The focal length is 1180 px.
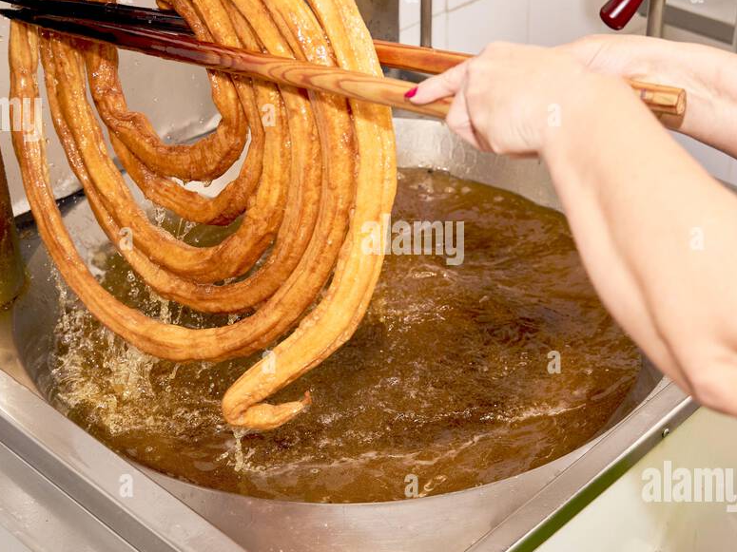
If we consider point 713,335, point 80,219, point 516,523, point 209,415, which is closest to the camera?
point 713,335

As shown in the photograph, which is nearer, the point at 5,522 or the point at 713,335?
the point at 713,335

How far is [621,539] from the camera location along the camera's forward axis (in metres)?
1.38

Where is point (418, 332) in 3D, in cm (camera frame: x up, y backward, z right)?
(-7, -156, 7)

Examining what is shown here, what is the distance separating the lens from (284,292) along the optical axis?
1.27 meters

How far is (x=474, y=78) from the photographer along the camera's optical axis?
1.02 meters

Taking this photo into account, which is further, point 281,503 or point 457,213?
point 457,213

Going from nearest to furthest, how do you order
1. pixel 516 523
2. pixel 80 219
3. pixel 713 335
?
pixel 713 335 < pixel 516 523 < pixel 80 219

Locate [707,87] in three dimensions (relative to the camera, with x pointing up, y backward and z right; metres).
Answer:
(0.20, -1.25, 0.36)

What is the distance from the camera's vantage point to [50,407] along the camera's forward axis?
1.34 meters

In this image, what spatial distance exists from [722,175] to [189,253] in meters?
1.21

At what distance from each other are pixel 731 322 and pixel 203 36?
28.0 inches

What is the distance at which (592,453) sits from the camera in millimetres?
1290

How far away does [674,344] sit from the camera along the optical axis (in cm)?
84

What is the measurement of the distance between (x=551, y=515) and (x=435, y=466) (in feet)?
0.58

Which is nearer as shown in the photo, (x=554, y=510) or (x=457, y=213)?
(x=554, y=510)

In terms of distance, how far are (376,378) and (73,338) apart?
0.41 m

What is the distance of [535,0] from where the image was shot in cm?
258

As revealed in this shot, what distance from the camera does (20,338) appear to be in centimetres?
153

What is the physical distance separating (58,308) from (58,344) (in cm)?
7

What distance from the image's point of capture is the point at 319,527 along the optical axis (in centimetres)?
124

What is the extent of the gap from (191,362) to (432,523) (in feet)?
1.37

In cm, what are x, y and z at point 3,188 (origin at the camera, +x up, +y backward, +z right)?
(11, -153, -47)
